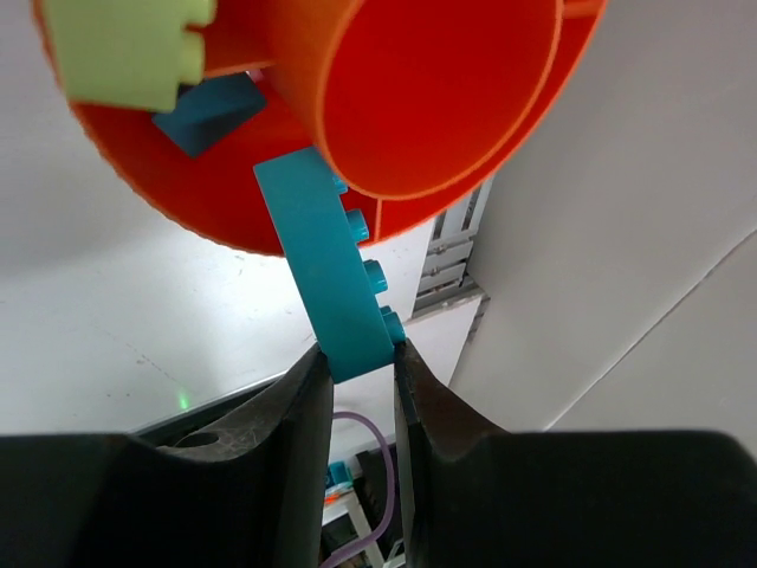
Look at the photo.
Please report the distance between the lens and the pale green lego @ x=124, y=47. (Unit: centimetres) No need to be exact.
8 cm.
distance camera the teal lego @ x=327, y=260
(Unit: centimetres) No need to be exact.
12 cm.
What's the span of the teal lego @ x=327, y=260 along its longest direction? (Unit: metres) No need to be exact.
Approximately 0.06 m.
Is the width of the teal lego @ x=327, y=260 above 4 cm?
no
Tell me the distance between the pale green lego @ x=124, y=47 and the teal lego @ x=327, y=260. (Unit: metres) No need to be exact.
About 0.06 m apart.
